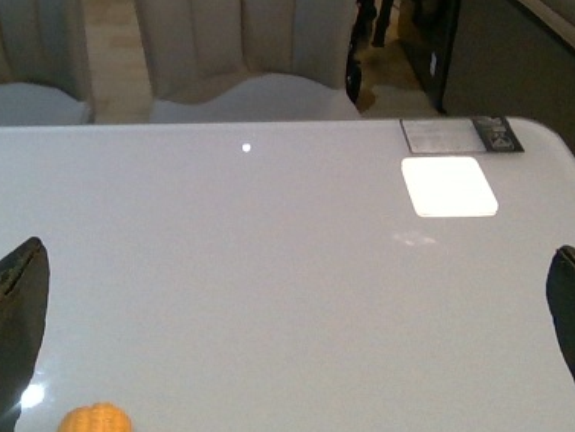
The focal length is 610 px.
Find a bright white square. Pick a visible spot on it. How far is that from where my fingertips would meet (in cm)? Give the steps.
Where the fingertips would meet: pixel (295, 264), depth ≈ 10.0 cm
Bright white square: pixel (446, 185), depth ≈ 69.1 cm
Forward = object depth − fingertip depth = 69.1 − 10.0 = 59.1 cm
Right of the fingertips ≈ 21.8 cm
Down from the fingertips ≈ 4.3 cm
Straight-line distance = √(forward² + right² + down²) = √(59.1² + 21.8² + 4.3²) = 63.1 cm
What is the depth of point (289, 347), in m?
0.507
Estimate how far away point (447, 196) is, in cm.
67.5
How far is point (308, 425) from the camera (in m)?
0.447
